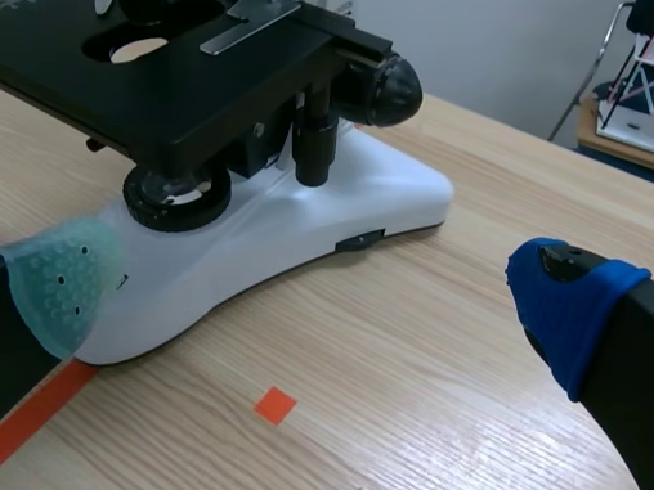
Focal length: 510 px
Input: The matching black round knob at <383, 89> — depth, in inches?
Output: Roughly 12.7 inches from the viewpoint.
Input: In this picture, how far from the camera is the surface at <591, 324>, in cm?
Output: That's 8.9 centimetres.
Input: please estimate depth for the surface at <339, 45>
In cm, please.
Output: Approximately 25.7 centimetres.
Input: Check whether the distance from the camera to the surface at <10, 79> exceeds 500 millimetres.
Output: No.
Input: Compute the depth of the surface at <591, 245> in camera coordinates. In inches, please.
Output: I'd estimate 17.0 inches.
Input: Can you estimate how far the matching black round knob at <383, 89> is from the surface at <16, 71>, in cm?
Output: Around 19.9 centimetres, point to point.
